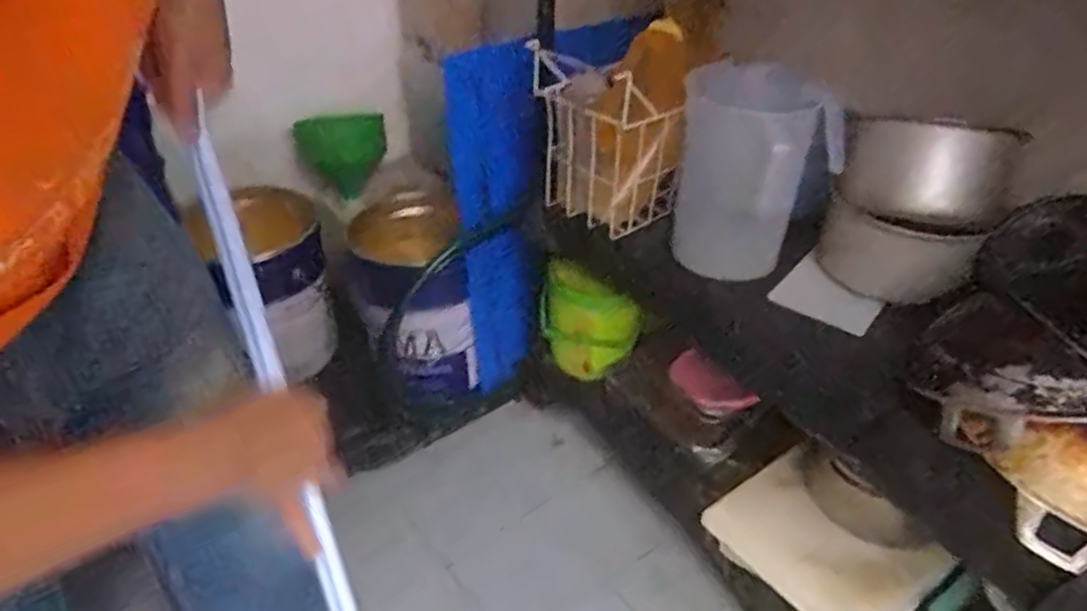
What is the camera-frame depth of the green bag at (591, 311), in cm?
138.8
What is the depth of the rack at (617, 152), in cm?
115.9
